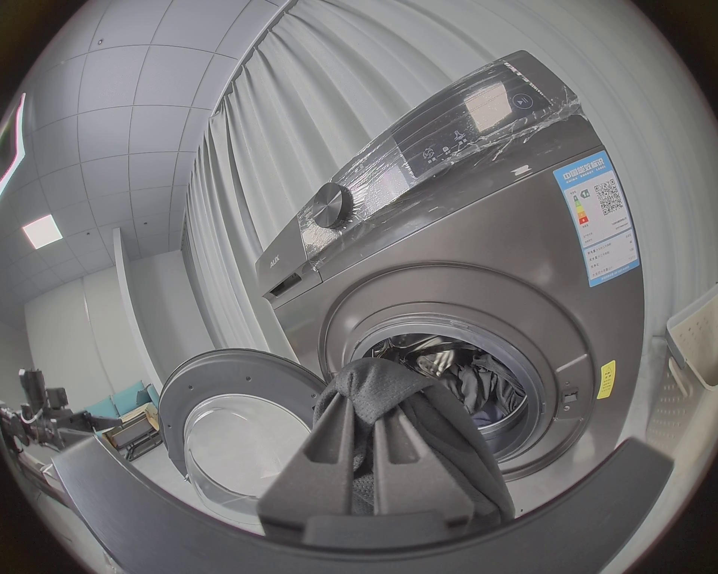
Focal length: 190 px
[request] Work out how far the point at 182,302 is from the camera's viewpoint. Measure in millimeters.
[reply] 2997 mm from the camera.
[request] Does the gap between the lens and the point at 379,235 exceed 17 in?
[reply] no
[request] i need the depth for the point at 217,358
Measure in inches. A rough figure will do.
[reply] The depth is 12 in.
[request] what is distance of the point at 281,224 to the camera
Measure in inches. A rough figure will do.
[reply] Depth: 41 in.
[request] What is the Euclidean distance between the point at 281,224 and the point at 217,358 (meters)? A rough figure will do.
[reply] approx 0.91 m
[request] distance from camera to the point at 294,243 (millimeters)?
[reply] Close to 313 mm.
